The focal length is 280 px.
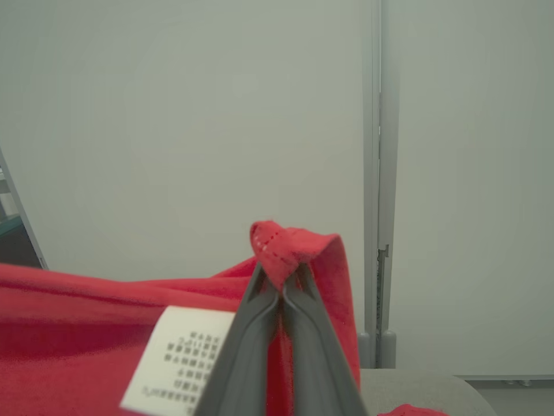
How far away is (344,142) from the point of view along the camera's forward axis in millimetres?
634

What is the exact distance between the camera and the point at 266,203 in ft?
2.31

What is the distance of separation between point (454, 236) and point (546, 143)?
24.7 centimetres

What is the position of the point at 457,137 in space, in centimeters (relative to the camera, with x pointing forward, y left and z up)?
(58.7, -36.7, 14.4)

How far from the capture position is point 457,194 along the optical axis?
2.012ft

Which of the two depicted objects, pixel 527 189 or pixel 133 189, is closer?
pixel 527 189

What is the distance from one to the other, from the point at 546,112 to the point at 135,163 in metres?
0.91

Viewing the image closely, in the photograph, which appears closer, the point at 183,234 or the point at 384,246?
the point at 384,246

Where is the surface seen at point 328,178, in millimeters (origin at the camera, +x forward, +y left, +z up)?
(660, -118, 67)

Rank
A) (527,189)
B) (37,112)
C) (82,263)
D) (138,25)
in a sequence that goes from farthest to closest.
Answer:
(82,263) → (37,112) → (138,25) → (527,189)

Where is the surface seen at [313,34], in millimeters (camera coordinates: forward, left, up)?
(593, -73, 344)

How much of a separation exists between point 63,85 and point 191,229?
47.9 cm

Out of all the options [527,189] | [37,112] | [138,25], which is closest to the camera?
[527,189]

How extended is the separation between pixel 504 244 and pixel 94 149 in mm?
1023

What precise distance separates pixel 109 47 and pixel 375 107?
617mm

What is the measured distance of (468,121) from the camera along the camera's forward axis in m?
0.57

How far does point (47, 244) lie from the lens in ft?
2.91

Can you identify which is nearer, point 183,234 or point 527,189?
point 527,189

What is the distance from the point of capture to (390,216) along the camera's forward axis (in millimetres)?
656

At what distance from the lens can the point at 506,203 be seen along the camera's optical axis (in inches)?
23.47

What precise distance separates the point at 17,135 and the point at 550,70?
4.157 feet

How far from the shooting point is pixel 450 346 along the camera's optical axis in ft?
2.32

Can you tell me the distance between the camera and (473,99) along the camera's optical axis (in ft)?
1.85
